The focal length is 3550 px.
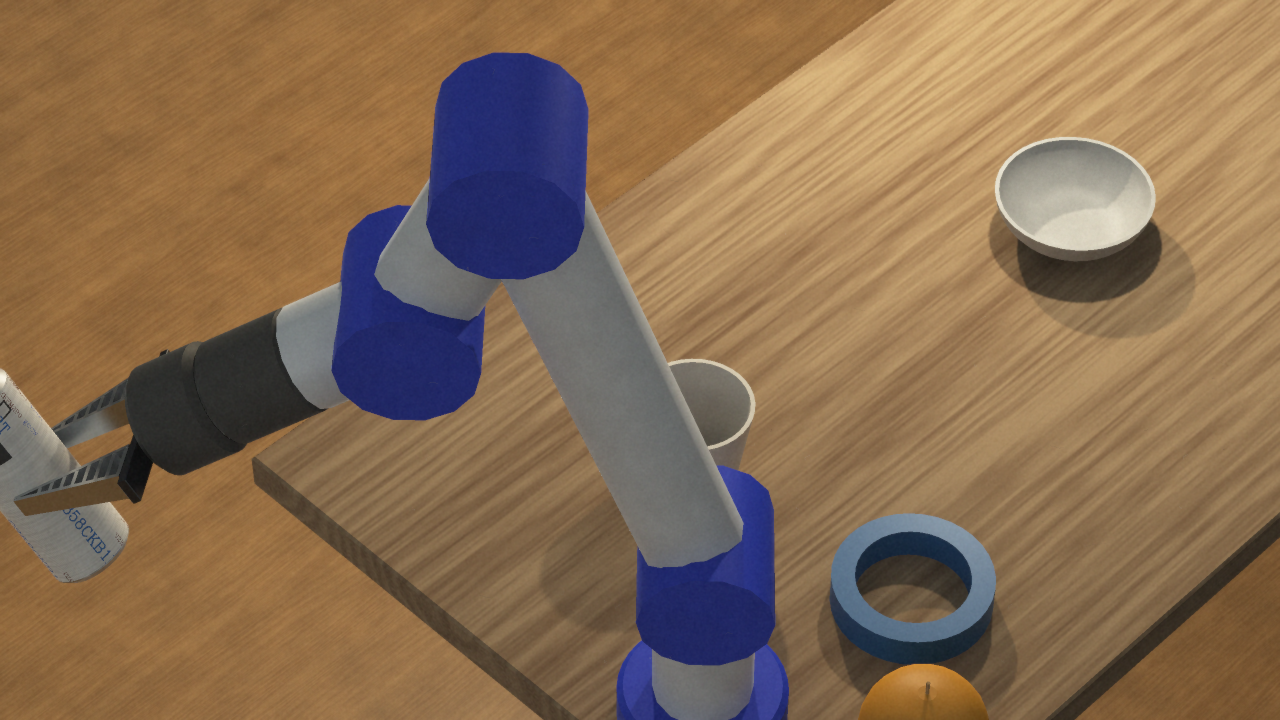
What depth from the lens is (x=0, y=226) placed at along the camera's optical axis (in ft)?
11.706

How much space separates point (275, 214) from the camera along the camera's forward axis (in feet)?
11.746

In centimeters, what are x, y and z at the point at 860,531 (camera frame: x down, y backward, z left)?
(11.3, -232.7, -14.5)

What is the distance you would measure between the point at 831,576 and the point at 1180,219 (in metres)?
0.439

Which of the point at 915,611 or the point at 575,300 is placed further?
the point at 915,611

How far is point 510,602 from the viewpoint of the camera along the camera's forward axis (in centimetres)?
231.7

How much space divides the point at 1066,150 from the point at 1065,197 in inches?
1.34

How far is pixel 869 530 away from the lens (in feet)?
7.637

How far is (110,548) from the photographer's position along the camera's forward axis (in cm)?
209.6

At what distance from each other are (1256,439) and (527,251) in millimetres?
728

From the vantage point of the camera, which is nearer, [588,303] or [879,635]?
[588,303]

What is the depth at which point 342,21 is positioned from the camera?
148.58 inches

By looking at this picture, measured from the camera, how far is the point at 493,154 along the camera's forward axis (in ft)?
6.038

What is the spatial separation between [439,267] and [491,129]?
100 millimetres

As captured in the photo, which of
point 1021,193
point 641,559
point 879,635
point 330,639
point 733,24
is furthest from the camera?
point 733,24

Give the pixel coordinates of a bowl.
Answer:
(1074,198)

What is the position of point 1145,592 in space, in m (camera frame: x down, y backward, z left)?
(0.152, -2.324, -0.331)

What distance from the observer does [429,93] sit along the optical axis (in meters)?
3.700
